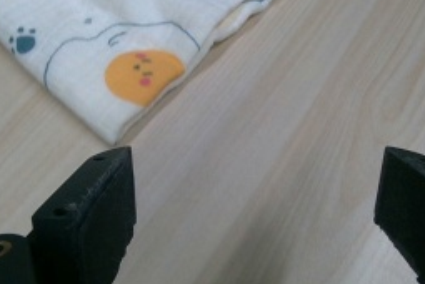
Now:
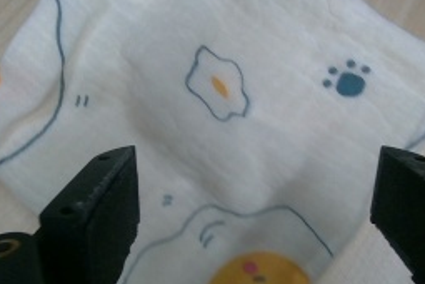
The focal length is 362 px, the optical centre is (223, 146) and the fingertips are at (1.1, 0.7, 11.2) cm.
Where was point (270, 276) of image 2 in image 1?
[155, 60]
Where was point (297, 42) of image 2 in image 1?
out of view
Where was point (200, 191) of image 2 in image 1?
[112, 15]
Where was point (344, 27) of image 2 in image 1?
out of view
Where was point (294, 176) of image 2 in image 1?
[177, 6]
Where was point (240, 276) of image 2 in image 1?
[133, 59]
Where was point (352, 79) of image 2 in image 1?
out of view
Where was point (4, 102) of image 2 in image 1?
out of view
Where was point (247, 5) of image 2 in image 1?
out of view
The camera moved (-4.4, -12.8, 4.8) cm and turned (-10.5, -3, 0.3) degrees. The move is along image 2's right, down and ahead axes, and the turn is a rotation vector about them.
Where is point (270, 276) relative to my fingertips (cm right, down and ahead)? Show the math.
Match in image 1: (155, 60)
Lens distortion: small
Without the rotation = (155, 60) rotated by (10.5, 3, -0.3) degrees = (170, -13)
Shift in y = -13 - 276 = -289 px
Pixels from centre = -13 - 146 = -159 px
Depth = (focal length * move down - pixels from centre * move ahead) / shift = (362 * (-12.8) - (-159) * 4.8) / (-289) = (-4633.6 - (-763.2)) / (-289) = -3870.4 / (-289) = 13.4 cm
Right of the camera = (x - centre x) * depth / focal length = (270 - 223) * 13.4 / 362 = 1.7 cm
Down from the camera = (y - centre y) * depth / focal length = (276 - 146) * 13.4 / 362 = 4.8 cm
From the fingertips = (right, down, depth) - fingertips = (1.7, 4.8, 13.4) - (1.1, 0.7, 11.2) = (0.6, 4.1, 2.2) cm
Would the fingertips close on that exact spot? no
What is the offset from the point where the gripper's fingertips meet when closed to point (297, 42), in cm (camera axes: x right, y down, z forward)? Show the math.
Match in image 1: out of view, so can't triangulate
Estimated depth ≈ 15.5 cm
Right of the camera = (x - centre x) * depth / focal length = (297 - 223) * 15.5 / 362 = 3.2 cm
Down from the camera = (y - centre y) * depth / focal length = (42 - 146) * 15.5 / 362 = -4.5 cm
From the fingertips = (right, down, depth) - fingertips = (3.2, -4.5, 15.5) - (1.1, 0.7, 11.2) = (2.1, -5.2, 4.3) cm
Would the fingertips close on that exact spot? no
